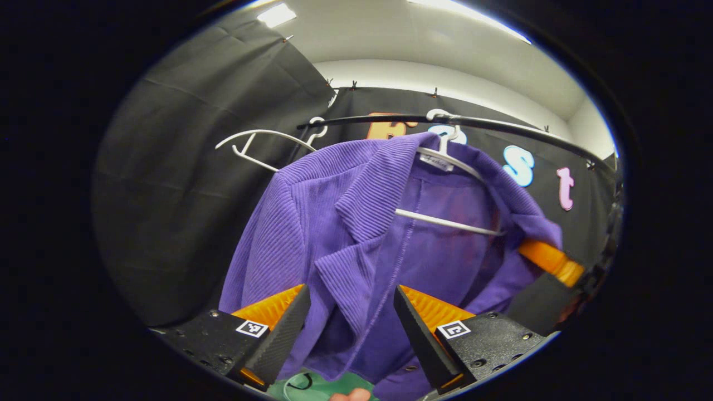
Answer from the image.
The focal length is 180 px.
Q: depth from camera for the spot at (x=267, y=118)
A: 70.7 cm
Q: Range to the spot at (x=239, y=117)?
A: 57.7 cm
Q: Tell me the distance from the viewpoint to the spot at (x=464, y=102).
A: 71.6 cm
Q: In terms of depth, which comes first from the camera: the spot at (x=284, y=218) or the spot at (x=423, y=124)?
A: The spot at (x=284, y=218)
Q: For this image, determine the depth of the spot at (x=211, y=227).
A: 58.2 cm
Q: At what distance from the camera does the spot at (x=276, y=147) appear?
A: 81.3 cm
